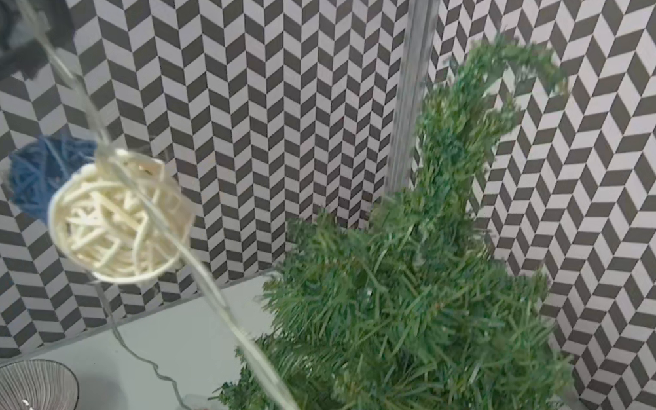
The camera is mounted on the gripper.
Operator: Looking at this photo, what's the depth of the point at 143,101 (cm)? Leave out the unit.
Robot: 52.1
Operator: depth from camera for the point at 616,338
Answer in cm. Leave out the unit.
Robot: 50.1
Operator: Is the point at 655,160 further away from the camera than the point at 476,160?
Robot: yes
Operator: How far away does the point at 64,392 sit from the point where this was shot (cm)? Leave out the unit.
Robot: 48.0
Operator: How far into the scene is the point at 211,168, counting from the camera (cm)? Leave out the unit.
Robot: 61.2
Operator: Camera distance of the point at 571,44 (cm)? Leave out the unit.
Robot: 47.3
